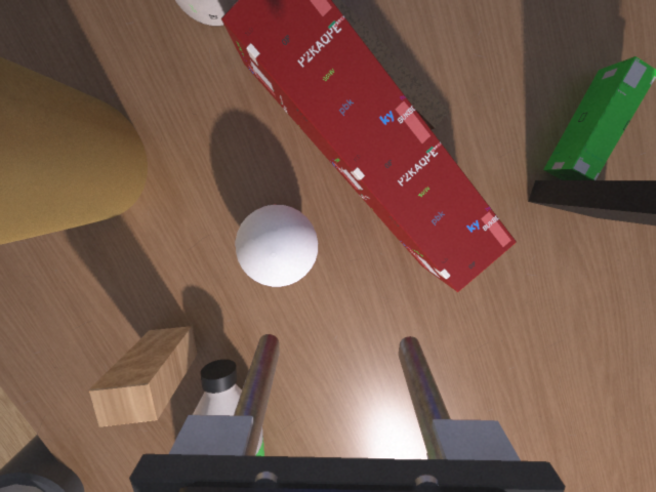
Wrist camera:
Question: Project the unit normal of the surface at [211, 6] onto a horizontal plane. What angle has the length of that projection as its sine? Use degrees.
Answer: 90

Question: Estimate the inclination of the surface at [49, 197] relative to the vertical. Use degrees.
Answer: 1

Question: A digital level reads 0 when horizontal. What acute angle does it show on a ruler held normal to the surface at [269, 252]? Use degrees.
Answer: 83

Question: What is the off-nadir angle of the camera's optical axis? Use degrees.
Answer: 13

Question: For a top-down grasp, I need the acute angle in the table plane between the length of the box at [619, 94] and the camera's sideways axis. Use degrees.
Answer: 66

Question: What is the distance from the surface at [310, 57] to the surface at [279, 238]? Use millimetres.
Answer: 117

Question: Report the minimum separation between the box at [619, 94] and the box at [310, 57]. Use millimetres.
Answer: 89

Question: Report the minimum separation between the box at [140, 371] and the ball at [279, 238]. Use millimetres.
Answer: 89

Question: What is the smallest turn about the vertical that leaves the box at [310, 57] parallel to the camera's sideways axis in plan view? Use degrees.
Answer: 47

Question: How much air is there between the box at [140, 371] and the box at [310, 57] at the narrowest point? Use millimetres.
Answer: 202

